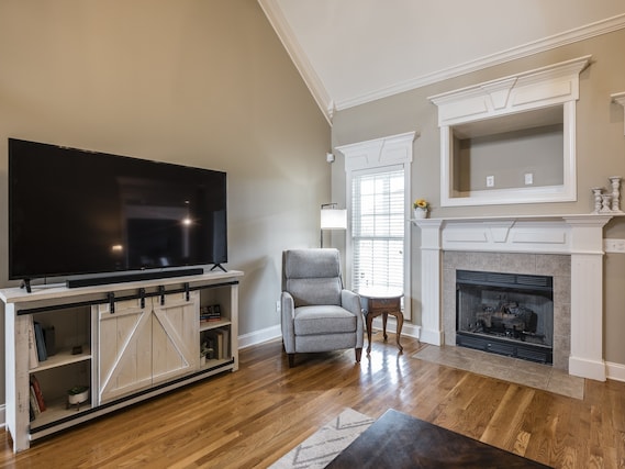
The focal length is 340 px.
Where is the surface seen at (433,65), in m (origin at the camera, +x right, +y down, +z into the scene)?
(1.35, -1.88, 3.68)

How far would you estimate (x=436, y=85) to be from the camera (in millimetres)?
3753

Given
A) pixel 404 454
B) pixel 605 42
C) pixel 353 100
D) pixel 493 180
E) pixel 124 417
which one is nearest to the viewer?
pixel 404 454

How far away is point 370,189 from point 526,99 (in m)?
1.93

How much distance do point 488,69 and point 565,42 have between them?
0.65 metres

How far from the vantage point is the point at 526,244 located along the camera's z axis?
3.18m

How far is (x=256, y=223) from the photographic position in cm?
380

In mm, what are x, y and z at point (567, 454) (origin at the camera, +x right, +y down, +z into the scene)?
(1447, 1246, 1849)

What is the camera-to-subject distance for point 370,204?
4395mm

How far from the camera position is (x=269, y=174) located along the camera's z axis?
12.9 feet

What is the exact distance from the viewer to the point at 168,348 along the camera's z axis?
2.61 meters

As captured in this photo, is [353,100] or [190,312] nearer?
[190,312]

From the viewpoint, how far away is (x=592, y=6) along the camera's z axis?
9.01 feet

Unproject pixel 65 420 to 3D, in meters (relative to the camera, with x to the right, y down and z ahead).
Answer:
(-1.54, 1.16, 2.16)

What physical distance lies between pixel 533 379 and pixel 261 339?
266 centimetres

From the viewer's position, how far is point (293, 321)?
3.10 metres

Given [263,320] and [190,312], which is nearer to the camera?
[190,312]

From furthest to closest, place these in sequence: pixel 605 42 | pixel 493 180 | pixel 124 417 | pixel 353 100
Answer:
pixel 353 100 > pixel 493 180 > pixel 605 42 > pixel 124 417

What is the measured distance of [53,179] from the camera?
87.4 inches

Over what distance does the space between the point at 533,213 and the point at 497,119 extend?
3.42 ft

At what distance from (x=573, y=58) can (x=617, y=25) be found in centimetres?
36

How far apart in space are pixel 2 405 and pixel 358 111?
4.41 metres

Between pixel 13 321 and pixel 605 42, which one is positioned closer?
pixel 13 321
